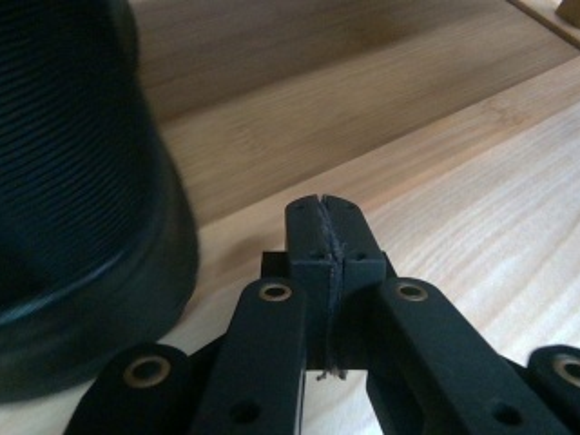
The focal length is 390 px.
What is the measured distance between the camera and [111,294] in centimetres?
9.9

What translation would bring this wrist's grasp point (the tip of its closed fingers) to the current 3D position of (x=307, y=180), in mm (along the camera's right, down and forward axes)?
(0, -23, 50)

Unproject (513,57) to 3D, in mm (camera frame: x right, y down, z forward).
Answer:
(126, -91, 223)

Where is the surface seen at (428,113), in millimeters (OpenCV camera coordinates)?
(68, -51, 195)

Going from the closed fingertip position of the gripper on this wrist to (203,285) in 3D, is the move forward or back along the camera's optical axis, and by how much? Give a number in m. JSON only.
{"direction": "forward", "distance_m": 0.022}

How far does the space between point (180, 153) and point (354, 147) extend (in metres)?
0.08

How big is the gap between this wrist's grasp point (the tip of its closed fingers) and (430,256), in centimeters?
6.3

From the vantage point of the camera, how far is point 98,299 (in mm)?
98

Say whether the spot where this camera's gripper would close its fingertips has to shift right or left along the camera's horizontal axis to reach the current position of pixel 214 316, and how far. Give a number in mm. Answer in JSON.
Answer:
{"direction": "left", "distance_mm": 33}

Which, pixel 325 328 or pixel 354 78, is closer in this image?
pixel 325 328

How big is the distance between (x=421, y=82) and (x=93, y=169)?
0.17 metres

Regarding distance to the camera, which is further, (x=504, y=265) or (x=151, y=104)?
(x=151, y=104)

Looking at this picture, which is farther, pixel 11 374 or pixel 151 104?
pixel 151 104

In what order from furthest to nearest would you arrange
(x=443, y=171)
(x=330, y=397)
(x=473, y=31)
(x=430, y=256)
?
1. (x=473, y=31)
2. (x=443, y=171)
3. (x=430, y=256)
4. (x=330, y=397)

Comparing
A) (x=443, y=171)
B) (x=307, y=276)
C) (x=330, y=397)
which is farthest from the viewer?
(x=443, y=171)

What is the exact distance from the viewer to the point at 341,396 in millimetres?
125

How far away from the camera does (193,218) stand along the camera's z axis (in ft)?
0.47

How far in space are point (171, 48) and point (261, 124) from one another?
0.07 metres

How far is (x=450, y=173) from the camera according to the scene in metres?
0.18

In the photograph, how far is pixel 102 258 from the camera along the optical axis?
9.6cm

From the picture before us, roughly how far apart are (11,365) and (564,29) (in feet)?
1.00

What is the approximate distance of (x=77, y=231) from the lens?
0.302ft

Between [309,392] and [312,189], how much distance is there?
0.07m

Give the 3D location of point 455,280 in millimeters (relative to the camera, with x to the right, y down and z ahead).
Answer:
(63, 24, 150)

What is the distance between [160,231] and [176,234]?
0.01 meters

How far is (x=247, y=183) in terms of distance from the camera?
0.16 meters

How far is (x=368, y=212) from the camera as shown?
0.16m
